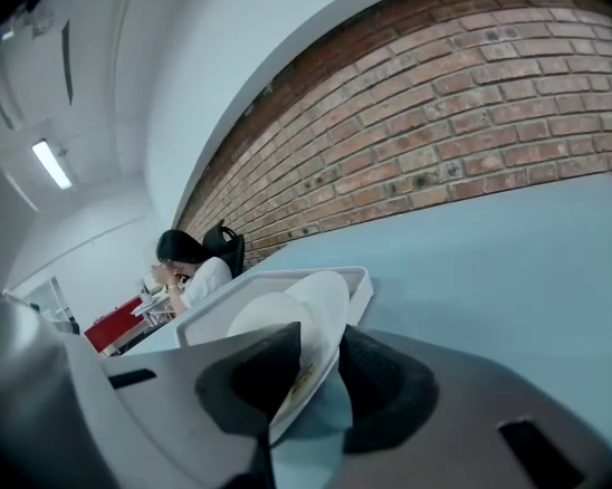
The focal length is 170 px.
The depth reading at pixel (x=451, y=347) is 0.094 m.
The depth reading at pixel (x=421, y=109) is 0.337 m.
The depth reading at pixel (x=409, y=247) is 0.281 m.
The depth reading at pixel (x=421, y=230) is 0.318 m.
